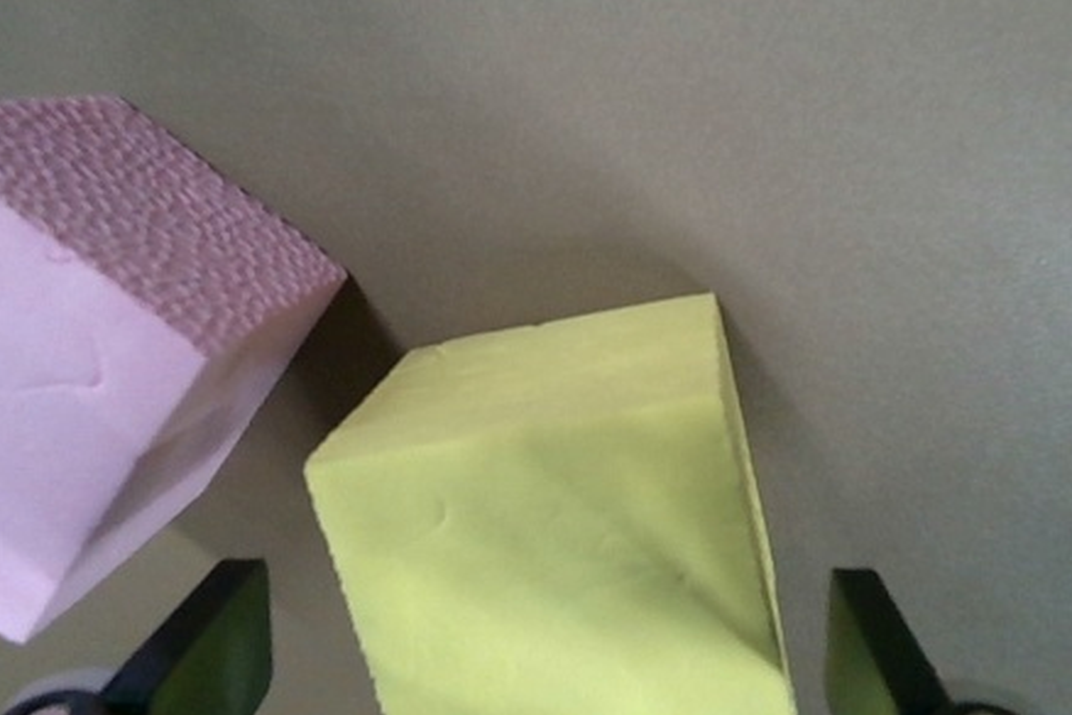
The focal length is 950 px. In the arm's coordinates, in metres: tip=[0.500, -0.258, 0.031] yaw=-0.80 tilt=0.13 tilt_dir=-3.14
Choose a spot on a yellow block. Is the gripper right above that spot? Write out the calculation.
Yellow block: at (551, 557)
Going straight down, the gripper lands at: (550, 616)
Gap right in the image: about 0.004 m
Gap up in the image: about 0.023 m
Image right, in the arm's axes = (cos(yaw), sin(yaw)) = (cos(-0.80), sin(-0.80)) = (0.697, -0.717)
Image up, in the arm's axes = (-sin(yaw), cos(yaw)) = (0.717, 0.697)
Move = gap right * image right + gap up * image up = 0.004 * (0.697, -0.717) + 0.023 * (0.717, 0.697) = (0.019, 0.013) m
Goal = tip + move = (0.500, -0.258) + (0.019, 0.013) = (0.519, -0.245) m
Length of the move = sqrt(0.019^2 + 0.013^2) = 0.023 m
Lined up (within 0.02 m)? 0.023 >= 0.02, so no
